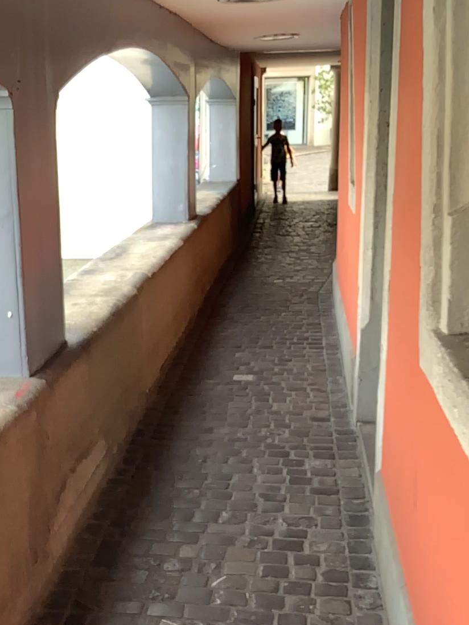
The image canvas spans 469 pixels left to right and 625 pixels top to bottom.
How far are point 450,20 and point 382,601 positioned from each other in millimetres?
1605

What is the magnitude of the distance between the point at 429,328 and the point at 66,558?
159cm

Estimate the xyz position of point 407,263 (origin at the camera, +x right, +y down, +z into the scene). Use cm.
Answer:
(51, -14, 277)

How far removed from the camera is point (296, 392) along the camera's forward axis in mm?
4722

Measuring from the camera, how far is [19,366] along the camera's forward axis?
2908 mm

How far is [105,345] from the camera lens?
3.74 metres

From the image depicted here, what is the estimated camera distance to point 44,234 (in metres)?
3.06

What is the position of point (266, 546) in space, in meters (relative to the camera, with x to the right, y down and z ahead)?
(0.11, 0.80, 3.09)

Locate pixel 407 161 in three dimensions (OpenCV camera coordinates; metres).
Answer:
(0.51, -0.44, 2.80)

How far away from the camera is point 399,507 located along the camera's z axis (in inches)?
100

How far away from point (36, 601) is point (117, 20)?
254cm

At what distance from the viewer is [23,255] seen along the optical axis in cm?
291

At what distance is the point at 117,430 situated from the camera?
12.8 ft

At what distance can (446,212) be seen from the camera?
6.50 feet

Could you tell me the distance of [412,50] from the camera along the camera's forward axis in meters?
2.66
